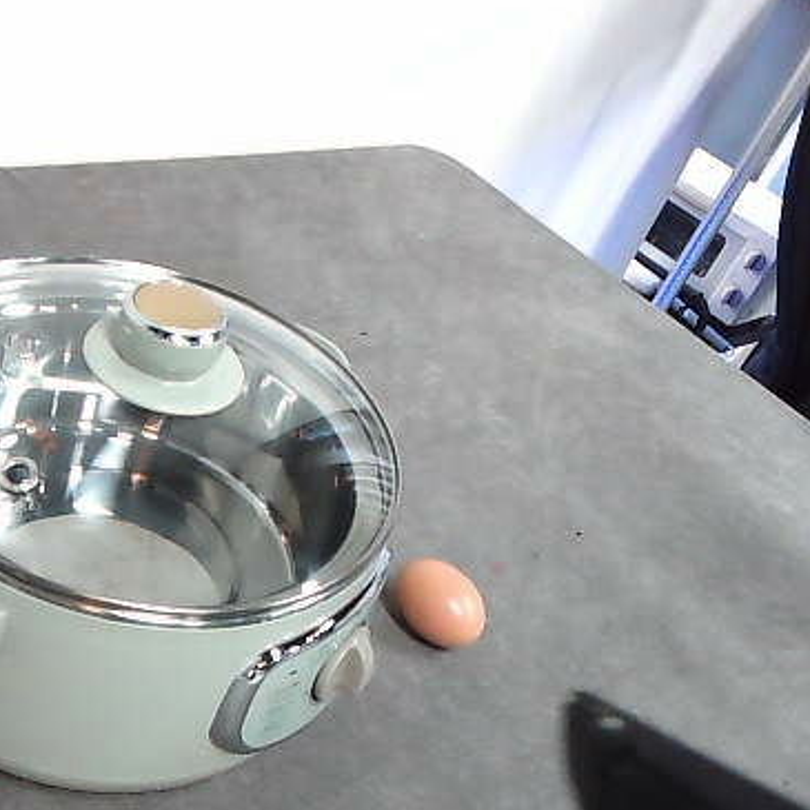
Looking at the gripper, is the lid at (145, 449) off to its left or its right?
Left.

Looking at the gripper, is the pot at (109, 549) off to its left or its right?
Left.

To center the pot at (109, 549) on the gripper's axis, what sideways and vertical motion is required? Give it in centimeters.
Left: 8.3 cm; down: 13.0 cm.

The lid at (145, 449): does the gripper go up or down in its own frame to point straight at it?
Down.

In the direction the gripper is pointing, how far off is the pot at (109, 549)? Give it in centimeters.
39.2 cm.

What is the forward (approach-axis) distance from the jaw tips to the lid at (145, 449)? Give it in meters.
0.421 m.

